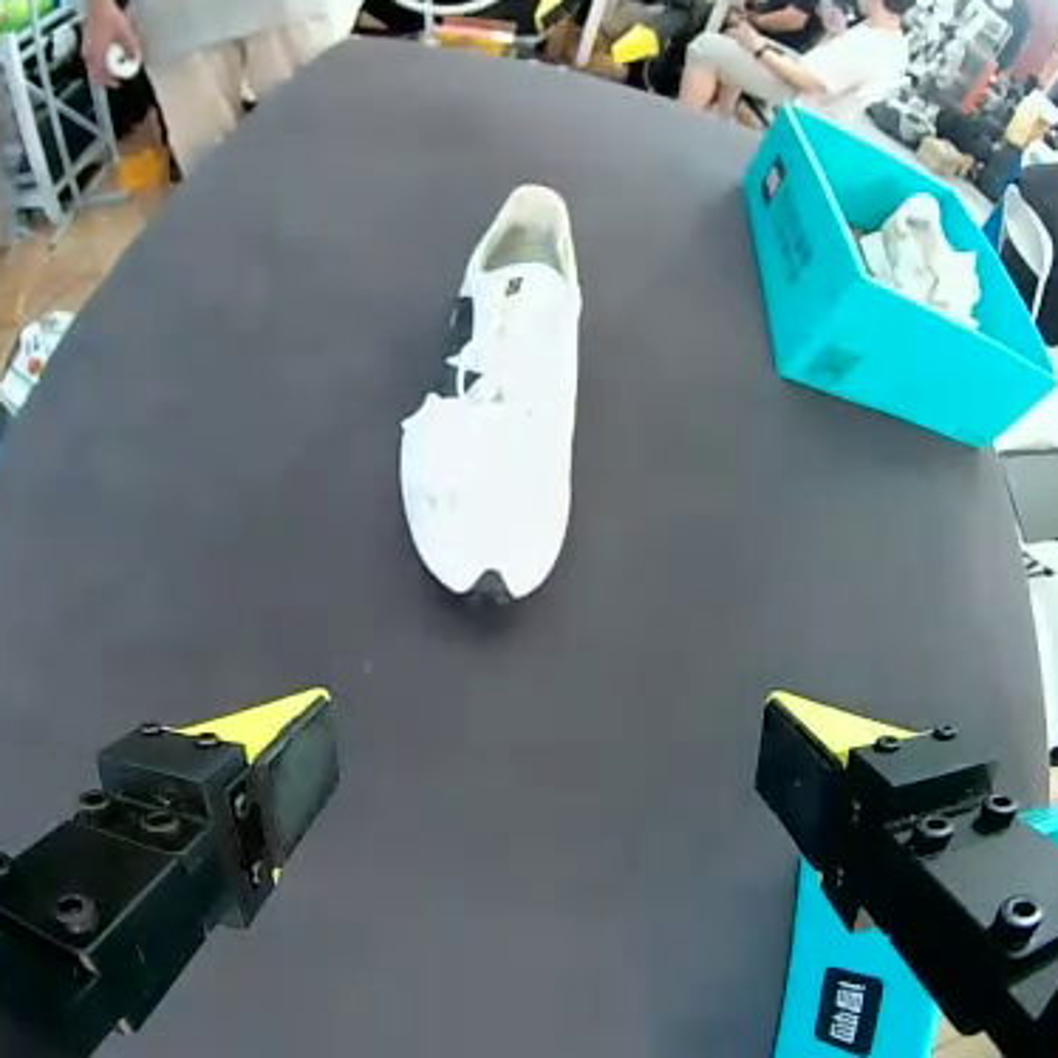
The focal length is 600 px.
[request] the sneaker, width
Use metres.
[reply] 0.088 metres
